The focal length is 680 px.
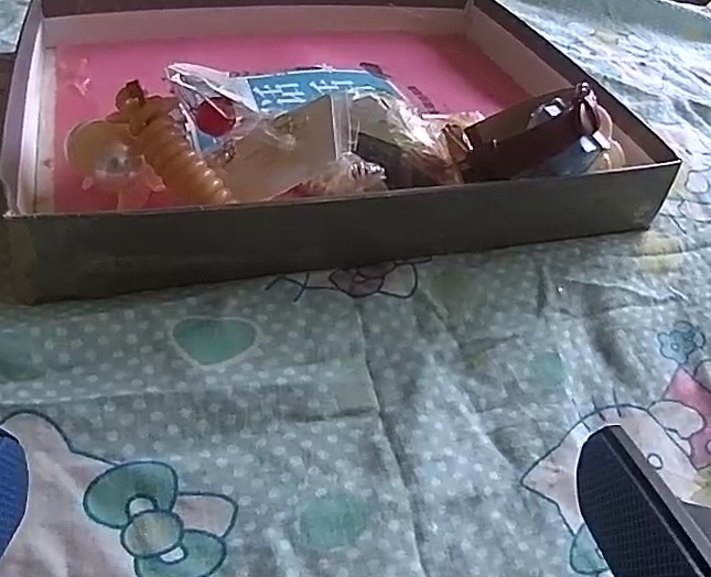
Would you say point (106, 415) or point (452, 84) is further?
point (452, 84)

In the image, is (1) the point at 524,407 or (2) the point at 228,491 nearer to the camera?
(2) the point at 228,491

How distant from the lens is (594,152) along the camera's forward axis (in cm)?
27.3

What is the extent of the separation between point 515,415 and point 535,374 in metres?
0.023

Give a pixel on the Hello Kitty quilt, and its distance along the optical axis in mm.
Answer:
[255,387], 218 mm

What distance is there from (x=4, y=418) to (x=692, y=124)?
1.483 ft

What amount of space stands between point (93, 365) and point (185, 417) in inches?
1.44

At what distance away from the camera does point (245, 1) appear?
39.8 cm

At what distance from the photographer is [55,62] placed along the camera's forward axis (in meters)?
0.352

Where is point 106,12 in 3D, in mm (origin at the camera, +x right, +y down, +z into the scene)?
(-150, -168, 369)

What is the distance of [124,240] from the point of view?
22.0 cm

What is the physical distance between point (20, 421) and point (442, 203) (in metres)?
0.170

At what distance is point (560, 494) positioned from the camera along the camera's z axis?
0.713 ft

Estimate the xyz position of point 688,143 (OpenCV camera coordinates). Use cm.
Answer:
(22.0, -9.1, 40.0)

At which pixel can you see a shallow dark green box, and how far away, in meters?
[343,238], 0.256 meters

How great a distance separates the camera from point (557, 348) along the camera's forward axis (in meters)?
0.266

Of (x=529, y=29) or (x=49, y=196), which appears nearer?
(x=49, y=196)

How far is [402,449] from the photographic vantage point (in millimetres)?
219

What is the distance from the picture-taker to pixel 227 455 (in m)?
0.205
